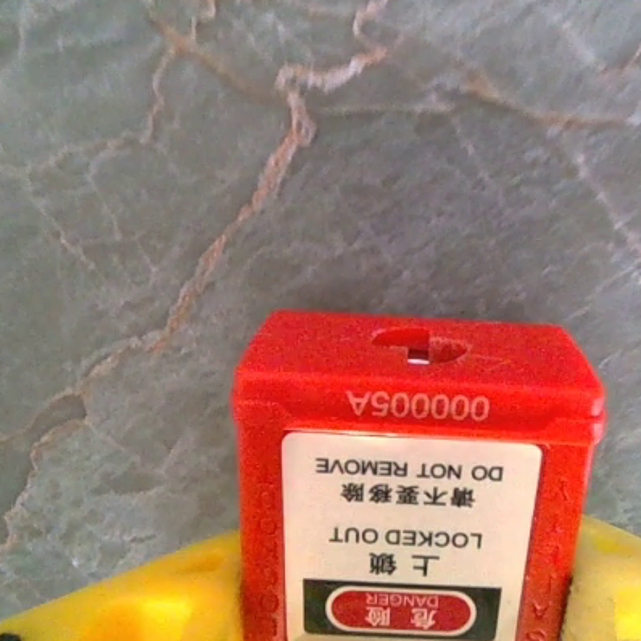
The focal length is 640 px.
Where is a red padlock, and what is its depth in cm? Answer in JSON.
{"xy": [416, 453], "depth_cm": 6.9}
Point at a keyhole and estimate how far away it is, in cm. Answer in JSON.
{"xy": [424, 348], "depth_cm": 7.9}
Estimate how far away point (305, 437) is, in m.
0.069
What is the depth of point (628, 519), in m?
0.096
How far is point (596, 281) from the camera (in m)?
0.087
